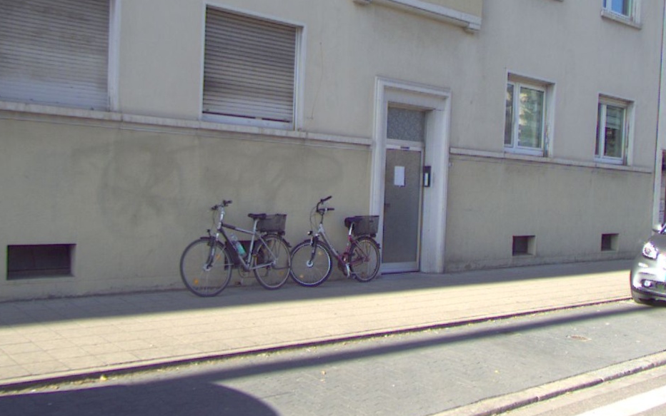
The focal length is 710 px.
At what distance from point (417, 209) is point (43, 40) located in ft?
22.3

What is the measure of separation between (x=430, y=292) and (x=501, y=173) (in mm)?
4287

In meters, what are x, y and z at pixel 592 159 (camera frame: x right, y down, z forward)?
(5.39, -0.97, 15.18)

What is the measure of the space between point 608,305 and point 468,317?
275cm

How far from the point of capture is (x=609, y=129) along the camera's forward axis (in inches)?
683

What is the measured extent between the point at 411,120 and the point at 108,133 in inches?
215

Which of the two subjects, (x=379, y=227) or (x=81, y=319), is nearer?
(x=81, y=319)

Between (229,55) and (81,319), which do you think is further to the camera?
(229,55)

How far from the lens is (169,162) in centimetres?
865

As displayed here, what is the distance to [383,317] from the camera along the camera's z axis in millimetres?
7829

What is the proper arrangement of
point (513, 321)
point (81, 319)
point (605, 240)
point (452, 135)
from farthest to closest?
point (605, 240) > point (452, 135) > point (513, 321) > point (81, 319)

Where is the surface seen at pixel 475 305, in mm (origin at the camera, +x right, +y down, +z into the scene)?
(1770, 1168, 9016)

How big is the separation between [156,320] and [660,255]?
726cm

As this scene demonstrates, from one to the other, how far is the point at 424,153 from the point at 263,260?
3.87m

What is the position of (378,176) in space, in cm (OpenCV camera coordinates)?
(68, -47, 1101)

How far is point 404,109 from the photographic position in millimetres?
11682

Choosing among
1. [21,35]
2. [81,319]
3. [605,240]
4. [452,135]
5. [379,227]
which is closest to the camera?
[81,319]

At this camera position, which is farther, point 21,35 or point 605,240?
point 605,240

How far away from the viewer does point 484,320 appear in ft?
27.5

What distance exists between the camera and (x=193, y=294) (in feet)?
27.5

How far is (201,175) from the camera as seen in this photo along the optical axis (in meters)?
8.96

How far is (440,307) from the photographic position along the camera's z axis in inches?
343

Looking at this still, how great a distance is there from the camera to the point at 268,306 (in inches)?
315
